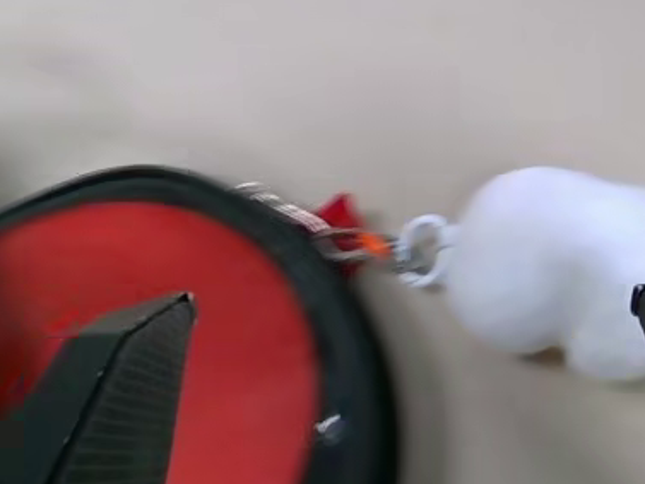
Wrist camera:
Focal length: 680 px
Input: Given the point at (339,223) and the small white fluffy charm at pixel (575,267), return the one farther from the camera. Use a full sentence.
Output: Of the point at (339,223) and the small white fluffy charm at pixel (575,267), the one with the larger depth is the point at (339,223).
